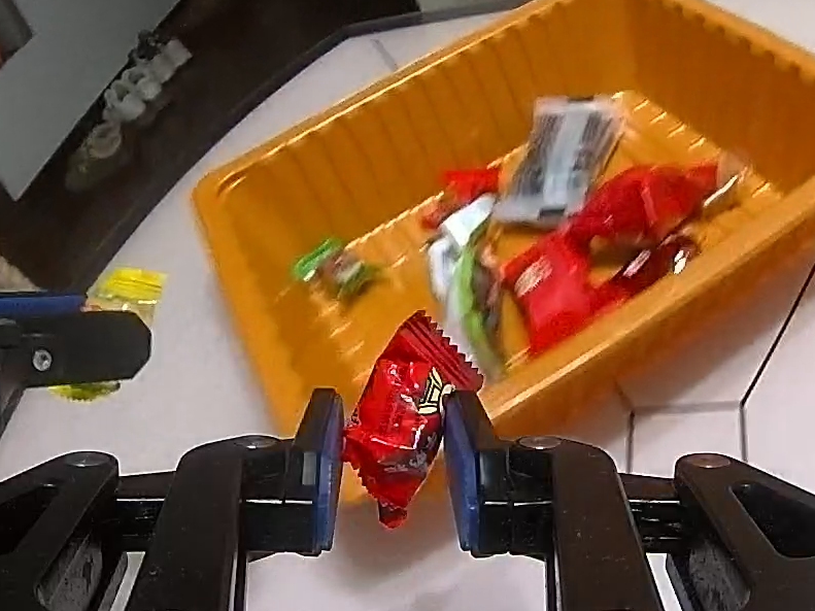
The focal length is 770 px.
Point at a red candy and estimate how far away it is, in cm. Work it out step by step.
Location: (396, 425)
Endpoints: (365, 488), (447, 337)
Apparent span = sqrt((447 - 365)^2 + (488 - 337)^2) = 172 px
Physical span ≈ 3.3 cm
Distance = focal length * physical span / apparent span = 770 * 3.3 / 172 = 14.8 cm
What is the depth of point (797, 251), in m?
0.31
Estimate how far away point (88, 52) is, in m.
2.31
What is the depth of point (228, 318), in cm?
40.6
